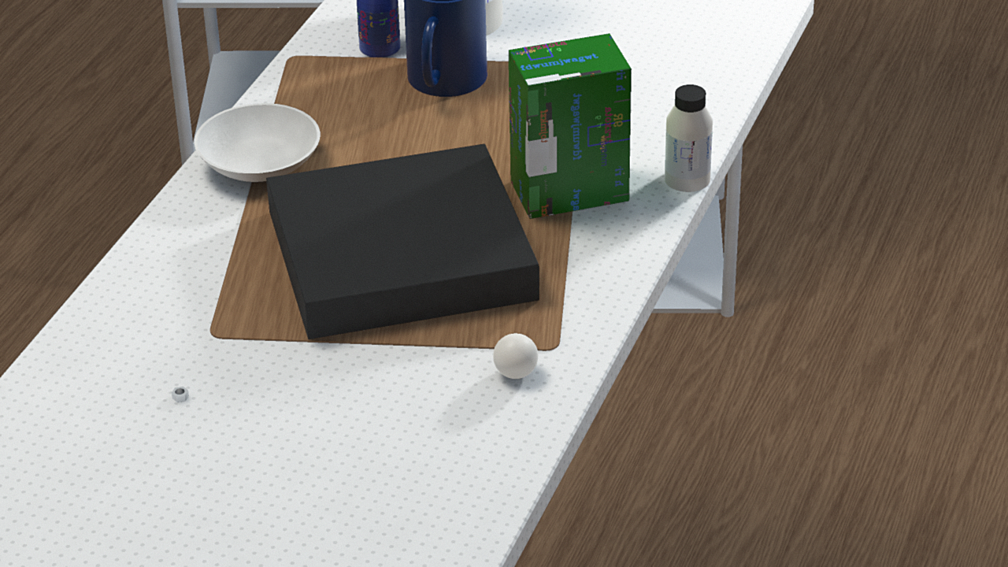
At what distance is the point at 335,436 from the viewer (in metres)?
2.050

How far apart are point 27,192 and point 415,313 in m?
1.957

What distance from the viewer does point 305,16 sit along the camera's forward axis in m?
4.416

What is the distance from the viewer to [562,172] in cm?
227.2

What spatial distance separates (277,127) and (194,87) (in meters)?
1.860

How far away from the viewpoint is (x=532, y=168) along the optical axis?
2.259m

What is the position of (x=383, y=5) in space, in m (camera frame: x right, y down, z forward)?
(-0.126, -0.291, 2.495)

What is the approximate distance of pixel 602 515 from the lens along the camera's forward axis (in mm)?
3329

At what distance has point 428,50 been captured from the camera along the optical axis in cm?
239.7

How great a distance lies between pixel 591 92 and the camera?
222.6 centimetres

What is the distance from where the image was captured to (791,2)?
2612 mm

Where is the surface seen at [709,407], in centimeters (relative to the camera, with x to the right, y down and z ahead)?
(30.3, 18.3, 350.9)

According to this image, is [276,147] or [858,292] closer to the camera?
[276,147]

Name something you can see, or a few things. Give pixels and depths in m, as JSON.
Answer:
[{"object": "nut", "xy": [179, 394], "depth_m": 2.098}, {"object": "bottle", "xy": [688, 140], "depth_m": 2.293}]

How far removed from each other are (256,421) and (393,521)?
0.178m

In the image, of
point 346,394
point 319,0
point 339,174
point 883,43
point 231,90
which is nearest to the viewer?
point 346,394

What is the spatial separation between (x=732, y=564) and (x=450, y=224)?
1175 millimetres

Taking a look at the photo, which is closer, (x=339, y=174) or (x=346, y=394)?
(x=346, y=394)
